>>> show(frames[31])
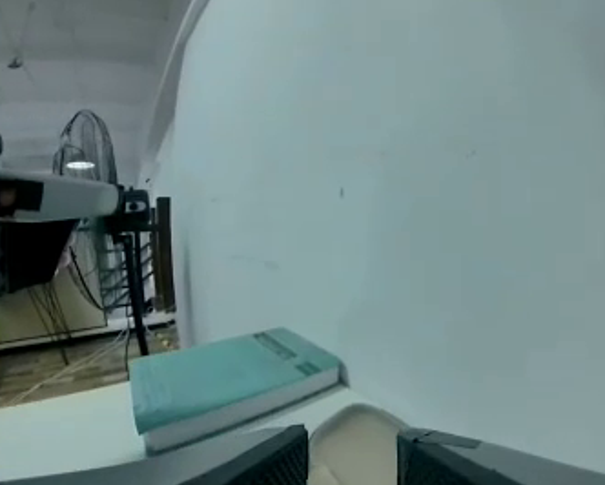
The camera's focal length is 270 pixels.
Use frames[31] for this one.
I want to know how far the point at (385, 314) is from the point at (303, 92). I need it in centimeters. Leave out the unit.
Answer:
35.1
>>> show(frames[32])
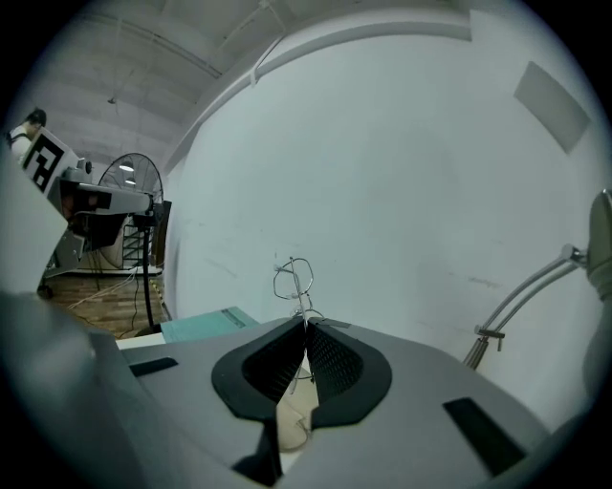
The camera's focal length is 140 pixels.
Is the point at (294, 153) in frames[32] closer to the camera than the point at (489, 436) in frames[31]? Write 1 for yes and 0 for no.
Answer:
0
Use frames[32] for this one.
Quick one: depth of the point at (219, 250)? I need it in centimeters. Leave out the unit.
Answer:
51.8
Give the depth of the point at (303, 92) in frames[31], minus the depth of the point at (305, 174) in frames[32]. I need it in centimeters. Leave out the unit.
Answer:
6.5
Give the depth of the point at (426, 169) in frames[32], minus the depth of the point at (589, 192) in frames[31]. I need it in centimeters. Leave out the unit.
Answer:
9.4
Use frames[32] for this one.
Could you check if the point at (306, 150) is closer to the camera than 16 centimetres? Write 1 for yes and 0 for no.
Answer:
0
